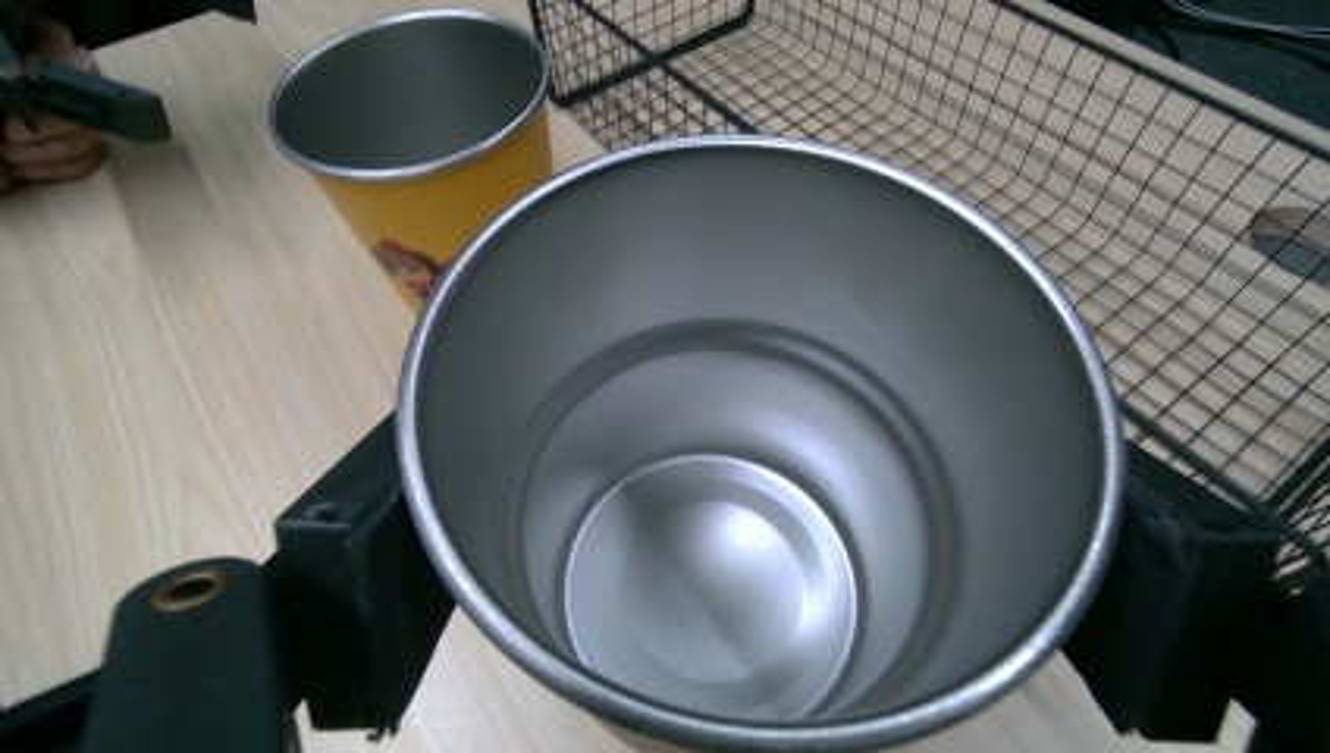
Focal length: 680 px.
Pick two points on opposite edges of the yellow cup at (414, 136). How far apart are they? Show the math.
True size ≈ 8.2 cm
Opposite edges: (333, 203), (533, 41)
Size in pixels = √((533 − 333)² + (203 − 41)²) = 257 px
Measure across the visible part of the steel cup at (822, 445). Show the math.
True size ≈ 7.3 cm
Opposite edges: (399, 445), (1124, 445)
Size in pixels = 1124 − 399 = 725 px
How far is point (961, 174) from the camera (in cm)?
33.8
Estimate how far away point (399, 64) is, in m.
0.239
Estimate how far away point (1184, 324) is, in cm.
28.0
